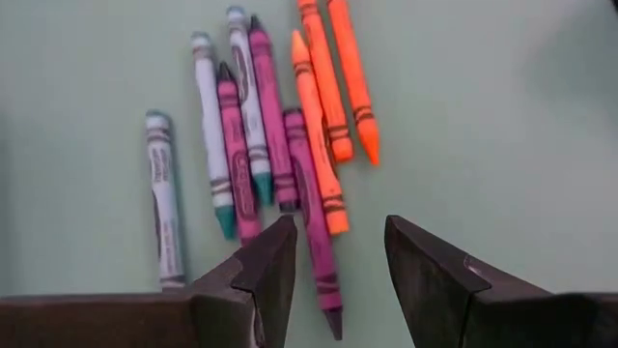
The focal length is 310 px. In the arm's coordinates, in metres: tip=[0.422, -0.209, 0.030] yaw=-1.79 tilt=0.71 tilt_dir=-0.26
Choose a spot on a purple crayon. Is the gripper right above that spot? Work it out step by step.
Purple crayon: at (317, 232)
Spot straight below the gripper: (337, 238)
Gap right in the picture ≈ -0.008 m
Gap up in the picture ≈ 0.002 m
Picture right, in the arm's axes = (cos(yaw), sin(yaw)) = (cos(-1.79), sin(-1.79)) = (-0.217, -0.976)
Picture up, in the arm's axes = (-sin(yaw), cos(yaw)) = (0.976, -0.217)
Move = gap right × picture right + gap up × picture up = -0.008 × (-0.217, -0.976) + 0.002 × (0.976, -0.217) = (0.004, 0.007) m
New position = tip + move = (0.422, -0.209) + (0.004, 0.007) = (0.426, -0.202) m
Length of the move = √(0.004² + 0.007²) = 0.008 m
Lined up (within 0.02 m)? 0.008 < 0.02, so yes
